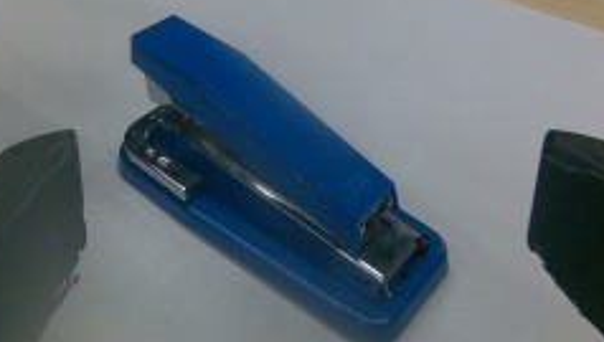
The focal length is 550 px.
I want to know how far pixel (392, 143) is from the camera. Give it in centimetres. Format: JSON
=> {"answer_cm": 24.8}
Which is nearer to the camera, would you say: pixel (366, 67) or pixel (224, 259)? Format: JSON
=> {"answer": "pixel (224, 259)"}
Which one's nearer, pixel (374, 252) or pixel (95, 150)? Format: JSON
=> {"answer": "pixel (374, 252)"}
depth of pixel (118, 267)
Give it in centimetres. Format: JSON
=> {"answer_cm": 19.7}
